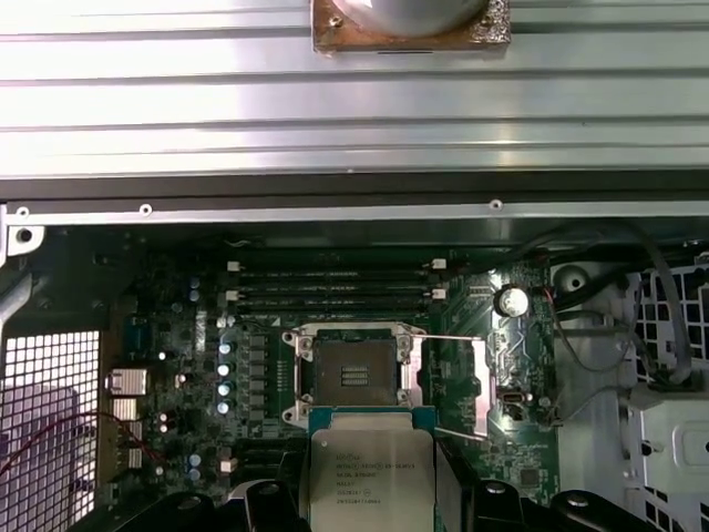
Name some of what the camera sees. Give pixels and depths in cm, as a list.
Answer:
- ribbed counter (355, 110): 35.0 cm
- cpu cover (484, 381): 31.1 cm

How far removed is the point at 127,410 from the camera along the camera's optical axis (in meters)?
0.29

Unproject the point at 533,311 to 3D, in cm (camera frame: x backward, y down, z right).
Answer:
(-31.5, 2.9, 12.9)

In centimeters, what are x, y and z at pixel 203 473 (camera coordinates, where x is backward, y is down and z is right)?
(-30.6, 14.2, -10.7)

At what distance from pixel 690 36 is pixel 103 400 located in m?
0.52

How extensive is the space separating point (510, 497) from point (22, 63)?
18.15 inches

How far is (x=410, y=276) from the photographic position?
0.32 metres

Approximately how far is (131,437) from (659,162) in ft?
1.46

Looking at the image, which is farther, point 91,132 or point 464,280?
point 91,132

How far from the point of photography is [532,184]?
0.17 metres

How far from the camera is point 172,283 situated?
0.32 meters

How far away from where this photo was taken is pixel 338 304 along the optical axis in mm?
316

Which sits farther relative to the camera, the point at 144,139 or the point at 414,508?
the point at 144,139

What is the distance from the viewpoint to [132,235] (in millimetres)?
258

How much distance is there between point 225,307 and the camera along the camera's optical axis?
1.036 feet

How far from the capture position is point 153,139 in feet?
1.15

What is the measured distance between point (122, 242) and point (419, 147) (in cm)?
22.4
